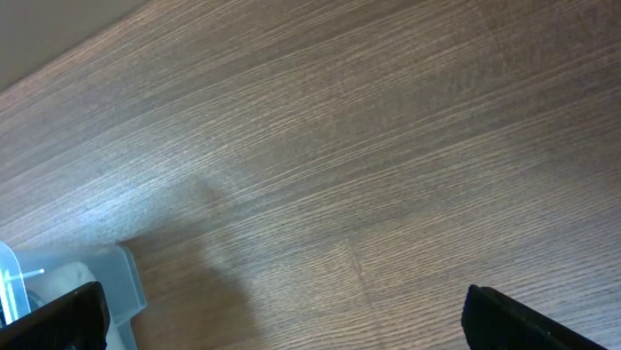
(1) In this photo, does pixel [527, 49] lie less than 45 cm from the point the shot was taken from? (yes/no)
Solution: yes
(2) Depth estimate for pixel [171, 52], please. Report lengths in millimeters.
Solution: 350 mm
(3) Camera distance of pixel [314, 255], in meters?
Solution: 0.317 m
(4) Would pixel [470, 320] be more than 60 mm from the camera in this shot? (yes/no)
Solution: yes
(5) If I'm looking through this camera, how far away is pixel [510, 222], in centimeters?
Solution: 28.8 cm
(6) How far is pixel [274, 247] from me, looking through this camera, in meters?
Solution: 0.324 m
